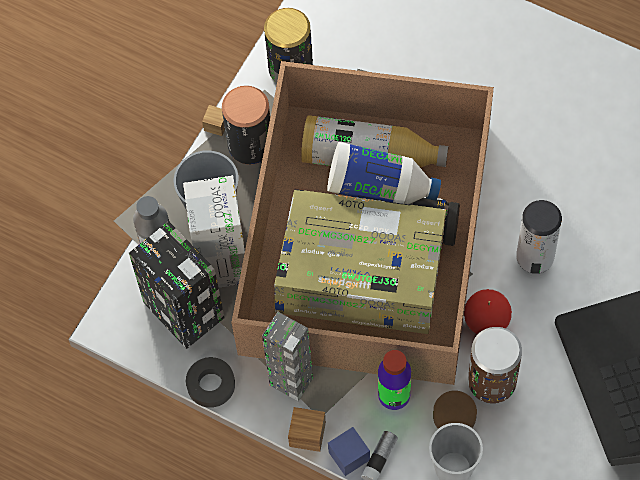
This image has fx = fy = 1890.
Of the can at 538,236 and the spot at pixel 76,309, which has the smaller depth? the can at 538,236
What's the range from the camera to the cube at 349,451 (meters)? 2.50m
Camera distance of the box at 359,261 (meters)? 2.50m
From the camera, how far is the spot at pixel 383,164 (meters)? 2.56m
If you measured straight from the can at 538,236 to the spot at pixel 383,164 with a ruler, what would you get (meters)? 0.23m
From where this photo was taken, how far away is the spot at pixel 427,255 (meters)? 2.51m
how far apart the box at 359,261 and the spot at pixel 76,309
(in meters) 0.93m
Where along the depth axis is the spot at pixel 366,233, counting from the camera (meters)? 2.53m
